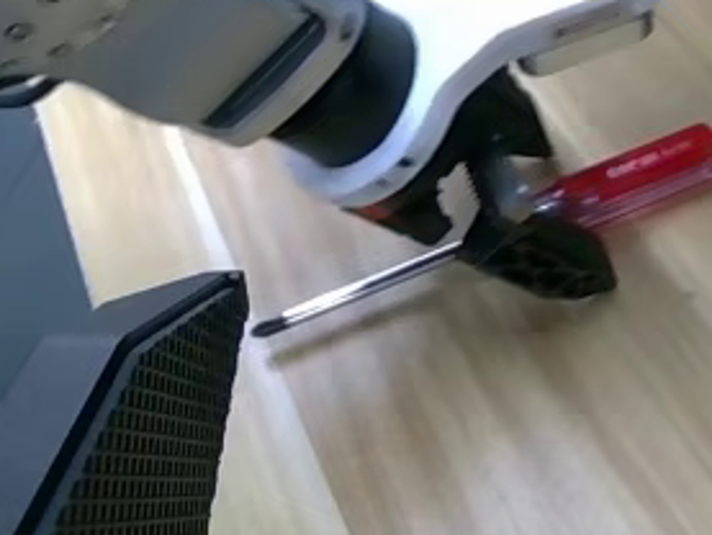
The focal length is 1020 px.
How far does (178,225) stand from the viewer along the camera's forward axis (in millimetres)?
397

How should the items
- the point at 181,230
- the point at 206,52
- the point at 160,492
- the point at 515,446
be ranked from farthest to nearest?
1. the point at 181,230
2. the point at 515,446
3. the point at 206,52
4. the point at 160,492

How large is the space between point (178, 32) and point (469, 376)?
14.8 centimetres

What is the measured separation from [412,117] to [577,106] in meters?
0.13

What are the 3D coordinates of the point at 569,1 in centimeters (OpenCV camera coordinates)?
(5.7, -7.1, 26.5)

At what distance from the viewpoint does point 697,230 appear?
0.34 m

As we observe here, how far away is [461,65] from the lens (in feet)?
0.90

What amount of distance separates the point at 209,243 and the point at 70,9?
170mm

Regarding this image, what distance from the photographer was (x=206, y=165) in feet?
1.36

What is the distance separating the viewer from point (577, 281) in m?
0.33

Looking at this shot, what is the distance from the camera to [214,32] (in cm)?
24.8

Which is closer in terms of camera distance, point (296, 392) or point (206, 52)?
point (206, 52)

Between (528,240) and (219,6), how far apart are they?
12.4 centimetres

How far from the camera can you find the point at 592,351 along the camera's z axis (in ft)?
1.08

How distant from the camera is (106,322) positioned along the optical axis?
0.291ft

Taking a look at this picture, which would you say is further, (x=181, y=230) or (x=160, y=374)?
(x=181, y=230)

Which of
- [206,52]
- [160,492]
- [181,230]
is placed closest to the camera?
[160,492]

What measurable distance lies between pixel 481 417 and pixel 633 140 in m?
0.13

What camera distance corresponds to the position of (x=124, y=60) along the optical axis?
24.7 centimetres

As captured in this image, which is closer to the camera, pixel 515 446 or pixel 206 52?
pixel 206 52

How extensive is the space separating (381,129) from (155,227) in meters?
0.14

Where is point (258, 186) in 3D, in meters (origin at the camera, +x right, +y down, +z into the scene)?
(-0.037, -0.032, 0.406)

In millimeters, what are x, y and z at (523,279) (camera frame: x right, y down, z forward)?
(54, 4, 328)
